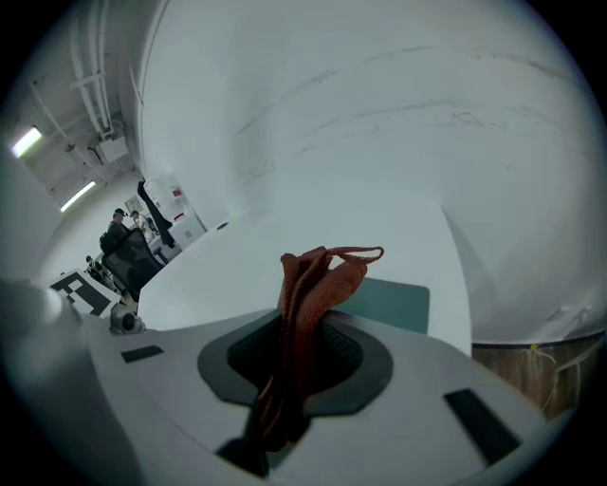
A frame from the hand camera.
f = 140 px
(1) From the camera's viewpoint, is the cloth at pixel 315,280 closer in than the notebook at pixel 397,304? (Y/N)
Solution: Y
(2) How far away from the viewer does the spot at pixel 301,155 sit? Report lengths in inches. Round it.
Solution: 14 inches
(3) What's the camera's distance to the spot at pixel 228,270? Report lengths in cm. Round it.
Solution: 31 centimetres
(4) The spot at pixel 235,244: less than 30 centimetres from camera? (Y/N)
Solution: N
